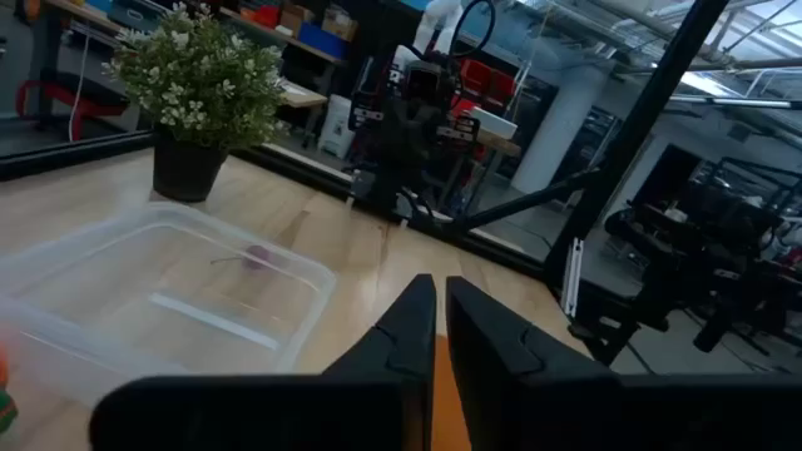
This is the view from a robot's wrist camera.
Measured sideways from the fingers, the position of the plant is 9.1 inches left.
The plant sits 16.9 inches from the camera.
